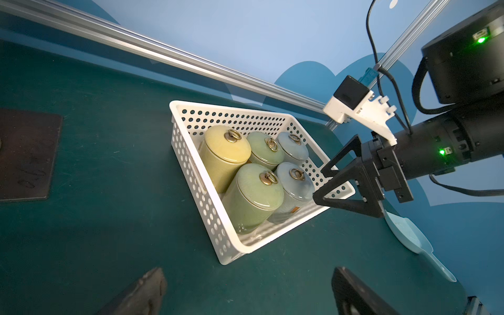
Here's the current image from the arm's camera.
Measured from the fingertips, the green canister at [252, 197] is 13.7 centimeters away.
Taken left-right from the claw, the white perforated basket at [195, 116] is located 9.8 centimeters to the left.
Along the tool axis, the white perforated basket sits beyond the tool tip by 26.6 centimeters.
Distance from the fingertips to the yellow canister at [224, 148]: 18.5 centimeters.
